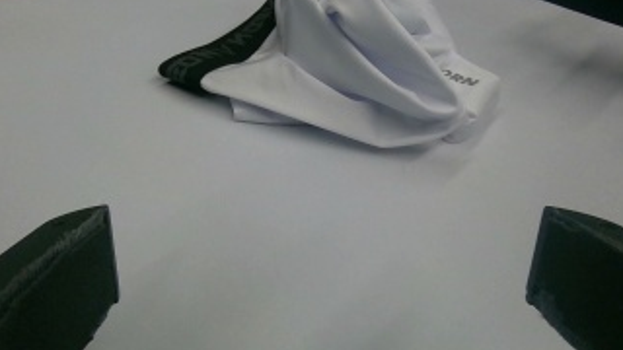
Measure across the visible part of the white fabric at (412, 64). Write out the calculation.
Actual size ≈ 16.4 cm
Edge pixels: (269, 37), (496, 80)
Apparent size = √((496 - 269)² + (80 - 37)²) = 231 px
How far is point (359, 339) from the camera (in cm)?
16.6
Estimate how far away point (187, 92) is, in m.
0.279
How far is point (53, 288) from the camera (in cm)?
6.5
